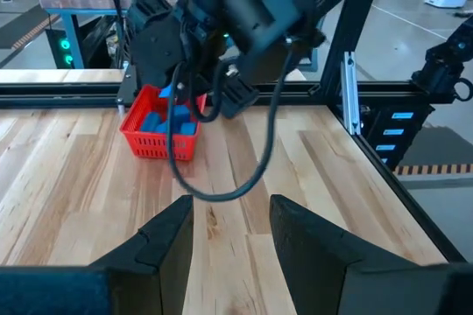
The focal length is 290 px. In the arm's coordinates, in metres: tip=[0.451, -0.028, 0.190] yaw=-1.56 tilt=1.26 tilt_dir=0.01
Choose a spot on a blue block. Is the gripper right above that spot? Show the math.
Blue block: at (151, 121)
Going straight down, the gripper lands: below the image
Offset right in the image ≈ -0.104 m
Offset up in the image ≈ 0.338 m
Image right, in the arm's axes = (cos(yaw), sin(yaw)) = (cos(-1.56), sin(-1.56)) = (0.011, -1.000)
Image up, in the arm's axes = (-sin(yaw), cos(yaw)) = (1.000, 0.011)
Move = offset right × image right + offset up × image up = -0.104 × (0.011, -1.000) + 0.338 × (1.000, 0.011) = (0.337, 0.108) m
New position = tip + move = (0.451, -0.028) + (0.337, 0.108) = (0.788, 0.080) m
Distance to move = √(0.337² + 0.108²) = 0.354 m
Lined up (within 0.02 m)? 0.354 ≥ 0.02, so no
